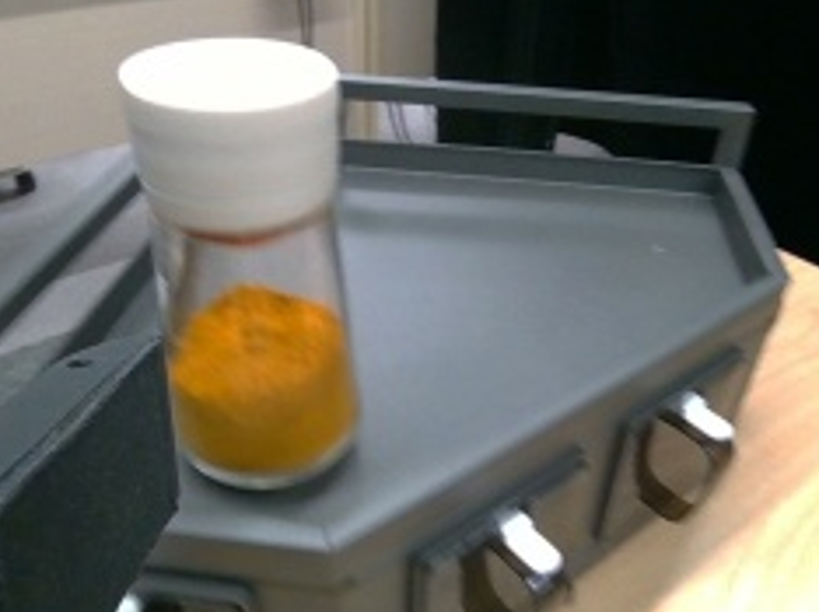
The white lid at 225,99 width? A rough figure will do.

Approximately 5 cm

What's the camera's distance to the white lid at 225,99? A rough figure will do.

Approximately 18 cm

